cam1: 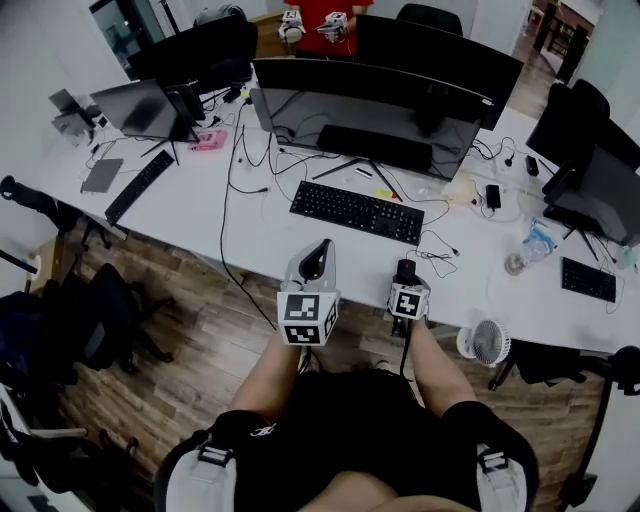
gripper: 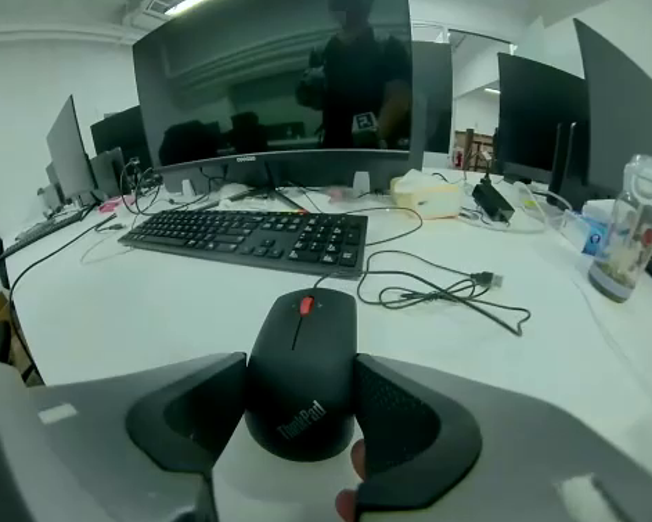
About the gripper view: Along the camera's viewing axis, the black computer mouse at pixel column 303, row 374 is 8.2 cm out.
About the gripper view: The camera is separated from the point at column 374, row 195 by 47.6 cm.
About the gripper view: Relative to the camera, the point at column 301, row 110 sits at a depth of 31.3 cm.
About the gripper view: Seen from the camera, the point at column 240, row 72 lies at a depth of 28.1 cm.
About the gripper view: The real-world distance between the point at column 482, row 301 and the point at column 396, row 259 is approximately 10.7 cm.
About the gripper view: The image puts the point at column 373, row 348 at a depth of 15.7 cm.
